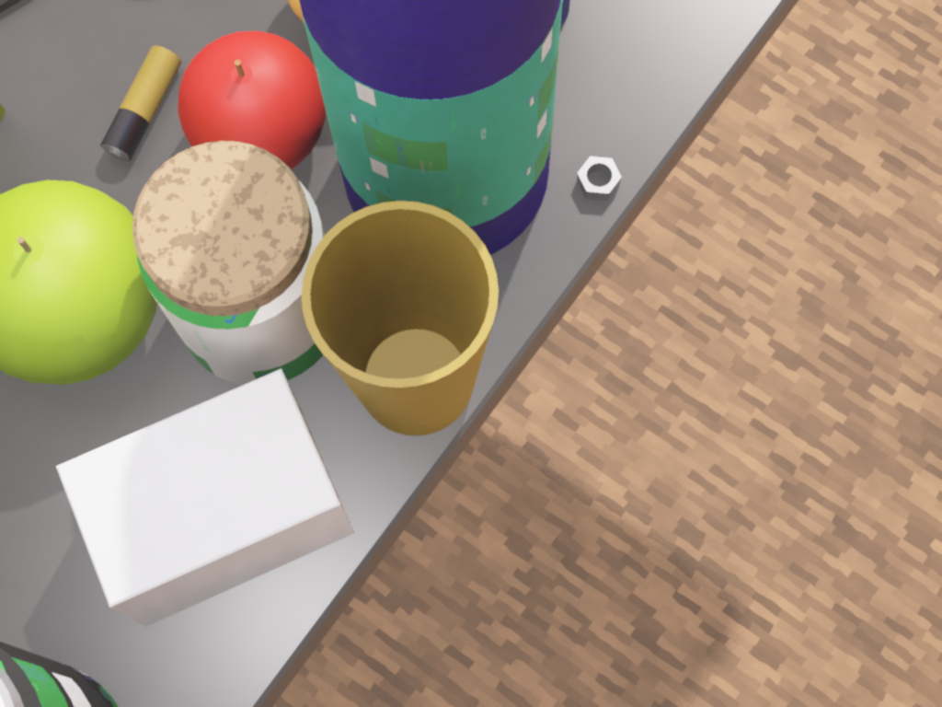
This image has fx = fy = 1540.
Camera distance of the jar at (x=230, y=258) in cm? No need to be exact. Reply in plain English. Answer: 54 centimeters, roughly.
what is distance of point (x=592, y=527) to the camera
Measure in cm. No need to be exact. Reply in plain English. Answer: Looks like 141 centimeters.
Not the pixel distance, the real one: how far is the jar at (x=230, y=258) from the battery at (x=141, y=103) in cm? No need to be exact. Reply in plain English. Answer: About 15 centimeters, straight-line.
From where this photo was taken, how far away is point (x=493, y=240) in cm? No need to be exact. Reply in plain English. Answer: Around 63 centimeters.
